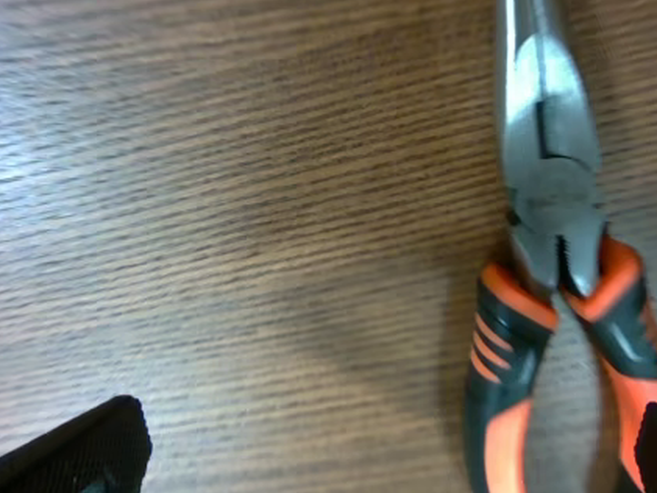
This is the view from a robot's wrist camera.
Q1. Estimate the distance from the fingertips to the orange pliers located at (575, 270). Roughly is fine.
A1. 5 cm

